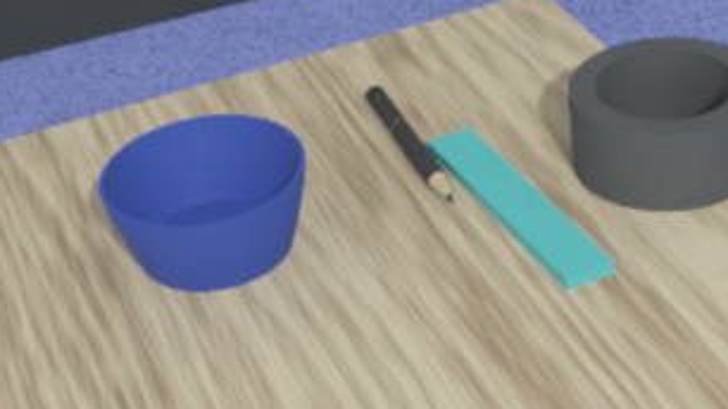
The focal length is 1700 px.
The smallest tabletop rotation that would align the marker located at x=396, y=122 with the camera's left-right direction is 71 degrees.
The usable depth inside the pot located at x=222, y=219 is 5cm.
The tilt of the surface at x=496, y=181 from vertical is 90 degrees.
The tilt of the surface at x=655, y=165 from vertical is 0 degrees.
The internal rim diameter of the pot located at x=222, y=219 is 10cm.
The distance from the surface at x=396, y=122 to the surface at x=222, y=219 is 12cm.
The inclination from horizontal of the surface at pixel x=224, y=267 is 73 degrees.
